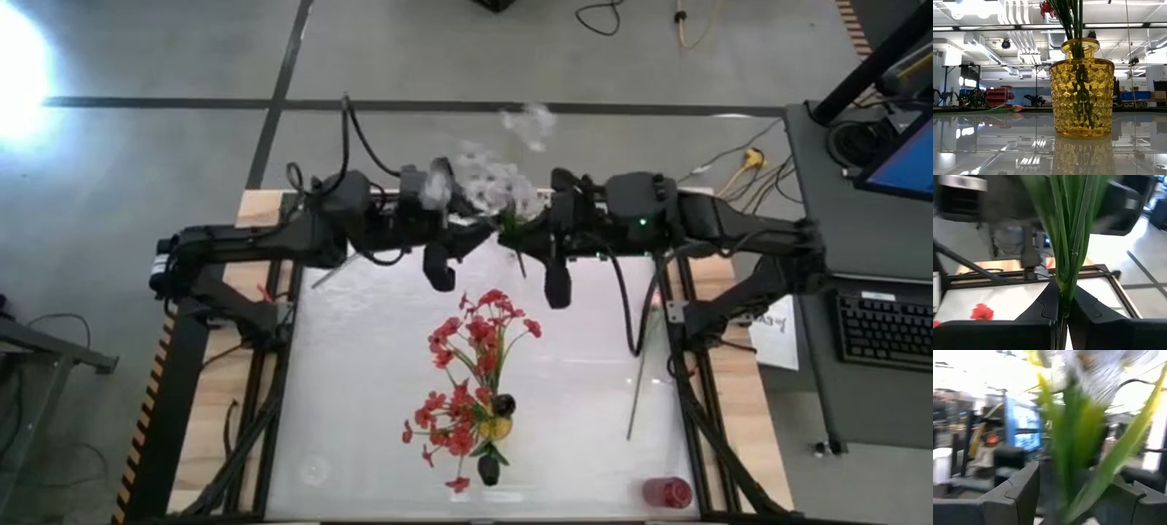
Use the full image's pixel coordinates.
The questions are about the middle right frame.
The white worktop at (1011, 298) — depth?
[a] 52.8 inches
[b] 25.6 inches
b
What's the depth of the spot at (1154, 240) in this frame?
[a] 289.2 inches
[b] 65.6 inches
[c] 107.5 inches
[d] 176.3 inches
c
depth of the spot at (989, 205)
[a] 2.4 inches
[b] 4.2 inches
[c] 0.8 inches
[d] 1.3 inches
b
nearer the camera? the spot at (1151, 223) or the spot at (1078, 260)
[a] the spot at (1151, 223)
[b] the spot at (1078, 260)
b
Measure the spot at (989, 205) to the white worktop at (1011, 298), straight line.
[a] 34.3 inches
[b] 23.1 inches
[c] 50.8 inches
b
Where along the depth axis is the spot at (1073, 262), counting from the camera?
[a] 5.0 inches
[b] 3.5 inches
b
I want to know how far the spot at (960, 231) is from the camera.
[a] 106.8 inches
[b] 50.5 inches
a
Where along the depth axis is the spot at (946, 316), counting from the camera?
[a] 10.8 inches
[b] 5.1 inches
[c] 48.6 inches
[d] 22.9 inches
d
